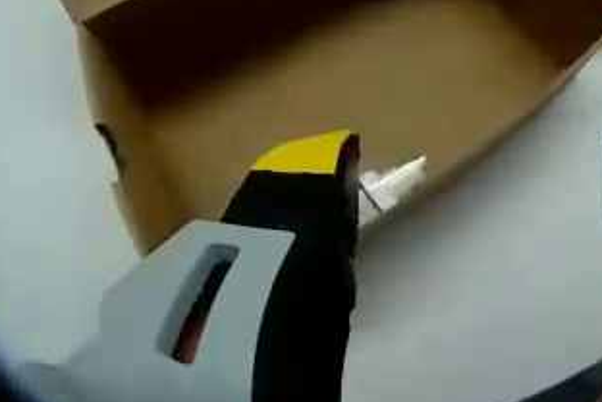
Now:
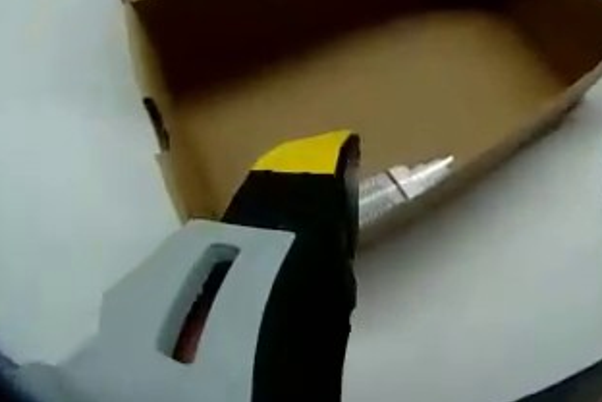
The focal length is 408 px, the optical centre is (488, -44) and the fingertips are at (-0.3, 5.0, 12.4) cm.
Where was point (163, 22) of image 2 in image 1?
[124, 33]
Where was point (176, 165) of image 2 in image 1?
[132, 193]
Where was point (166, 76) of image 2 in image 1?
[132, 88]
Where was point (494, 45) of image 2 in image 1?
[478, 22]
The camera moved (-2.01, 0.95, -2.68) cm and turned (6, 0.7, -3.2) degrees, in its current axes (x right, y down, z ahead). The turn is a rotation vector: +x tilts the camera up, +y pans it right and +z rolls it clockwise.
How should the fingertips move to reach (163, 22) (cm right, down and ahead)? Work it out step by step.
Match in image 1: (124, 33)
Lens distortion: too large to triangulate
Depth by eye ~ 17.2 cm
Right of the camera ~ -18.2 cm
Down from the camera ~ 3.6 cm
Offset = (right, down, depth) - fingertips = (-18.2, 3.6, 17.2) - (-0.3, 5.0, 12.4) = (-17.9, -1.4, 4.8) cm
Between the fingers? no
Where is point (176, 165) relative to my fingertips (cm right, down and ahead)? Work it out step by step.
Match in image 1: (132, 193)
Lens distortion: too large to triangulate
Depth by eye ~ 13.0 cm
Right of the camera ~ -14.6 cm
Down from the camera ~ 9.8 cm
Offset = (right, down, depth) - fingertips = (-14.6, 9.8, 13.0) - (-0.3, 5.0, 12.4) = (-14.3, 4.8, 0.6) cm
Between the fingers? no
